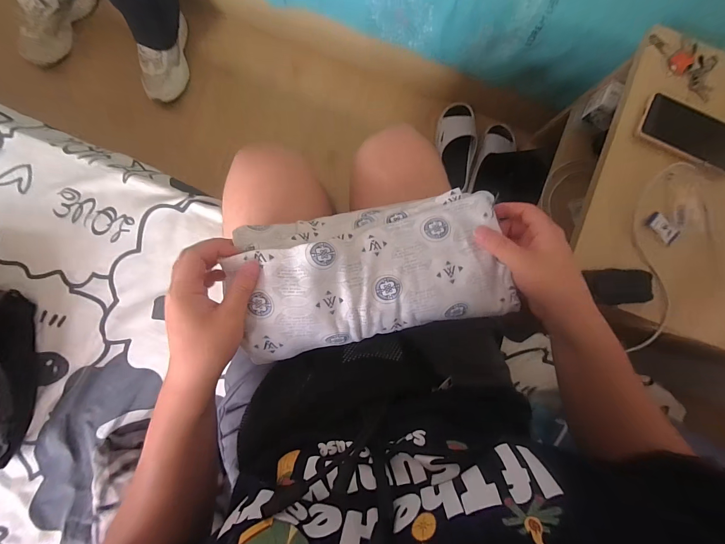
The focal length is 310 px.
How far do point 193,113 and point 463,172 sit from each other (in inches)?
32.39

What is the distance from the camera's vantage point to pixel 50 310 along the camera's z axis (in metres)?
0.543

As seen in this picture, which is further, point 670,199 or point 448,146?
point 448,146

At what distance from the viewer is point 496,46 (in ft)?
2.347

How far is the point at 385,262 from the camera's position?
0.307 meters

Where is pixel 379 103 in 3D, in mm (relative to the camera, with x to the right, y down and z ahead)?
(51, -513, 947)

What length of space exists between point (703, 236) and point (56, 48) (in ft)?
5.113

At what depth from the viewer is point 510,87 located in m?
0.803

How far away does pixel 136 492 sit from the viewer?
10.71 inches

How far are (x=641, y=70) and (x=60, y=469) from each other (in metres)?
1.165

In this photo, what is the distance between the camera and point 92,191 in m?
0.549

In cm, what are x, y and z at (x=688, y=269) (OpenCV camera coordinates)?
(54.9, -0.5, 52.5)

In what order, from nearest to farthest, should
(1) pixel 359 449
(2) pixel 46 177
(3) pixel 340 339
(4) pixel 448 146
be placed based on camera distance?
(1) pixel 359 449, (3) pixel 340 339, (2) pixel 46 177, (4) pixel 448 146

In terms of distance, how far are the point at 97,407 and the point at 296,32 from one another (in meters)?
1.100

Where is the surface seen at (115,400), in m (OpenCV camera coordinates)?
(-0.448, 0.232, 0.565)

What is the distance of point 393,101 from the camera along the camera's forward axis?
93.3 centimetres

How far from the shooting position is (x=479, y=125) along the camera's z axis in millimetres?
915

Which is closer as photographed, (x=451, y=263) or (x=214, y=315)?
(x=214, y=315)

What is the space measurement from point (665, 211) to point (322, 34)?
99.0 centimetres

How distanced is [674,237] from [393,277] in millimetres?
495

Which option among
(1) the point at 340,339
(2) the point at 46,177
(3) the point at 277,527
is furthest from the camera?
(2) the point at 46,177

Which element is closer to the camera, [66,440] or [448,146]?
[66,440]

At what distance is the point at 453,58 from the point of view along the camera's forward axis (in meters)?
0.784
